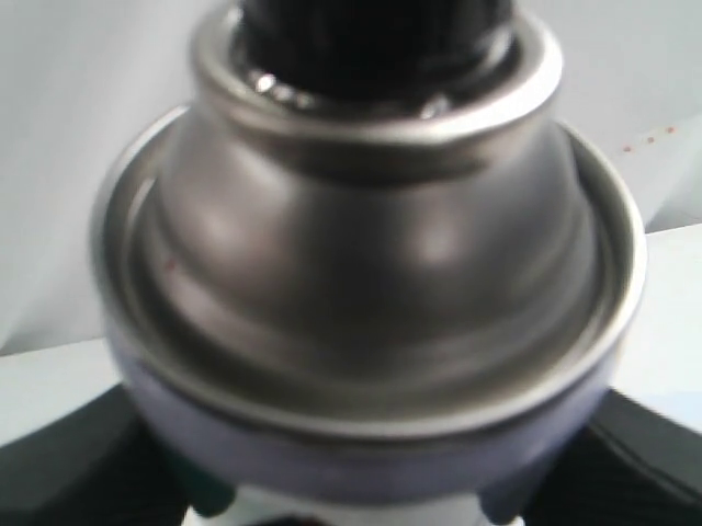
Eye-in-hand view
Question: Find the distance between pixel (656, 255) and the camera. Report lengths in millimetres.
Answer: 594 millimetres.

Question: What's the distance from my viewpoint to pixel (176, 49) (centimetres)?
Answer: 42.8 centimetres.

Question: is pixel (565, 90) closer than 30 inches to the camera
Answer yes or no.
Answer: Yes.

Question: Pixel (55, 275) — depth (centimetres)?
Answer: 52.8 centimetres.

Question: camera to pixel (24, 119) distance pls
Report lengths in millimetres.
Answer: 443 millimetres.

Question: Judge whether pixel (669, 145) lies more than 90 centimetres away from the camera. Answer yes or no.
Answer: No.

